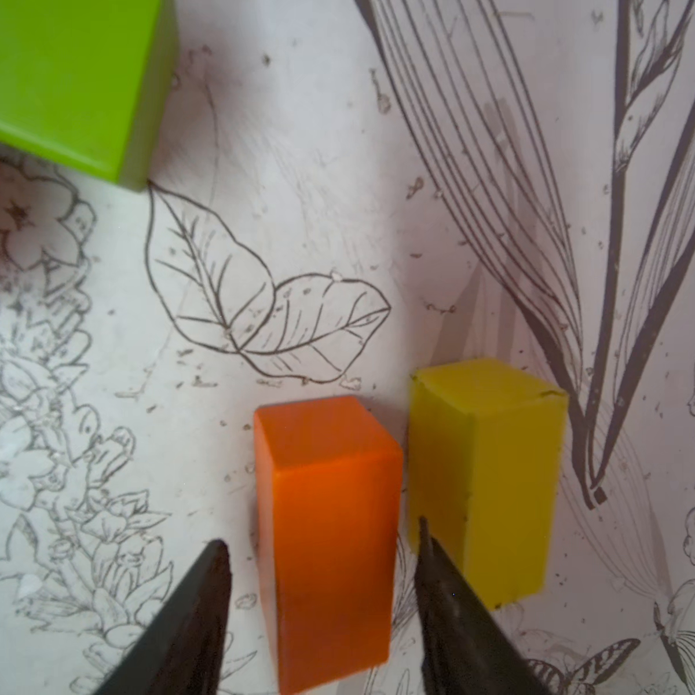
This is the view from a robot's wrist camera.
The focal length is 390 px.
Query: If the gripper were to line up with the green brick at pixel (x=51, y=76), would it shift left or right?
Result: left
Query: How far into the scene is the green brick at pixel (x=51, y=76), counting from the camera? In centimeters, please.
Result: 5.3 centimetres
Query: Before approaching the yellow block at pixel (x=487, y=416), how far must I move horizontally and vertically to be lined up? In centimeters, please.
Result: right by 3.8 centimetres; up by 3.2 centimetres
Query: Operator here: in the gripper camera, should I jog up or down to aim at the green brick at pixel (x=51, y=76)?
Result: up
Query: Quick check: fingertips to the yellow block at pixel (x=487, y=416), along the approach axis, how far? In centimeters, please.
Result: 1.3 centimetres
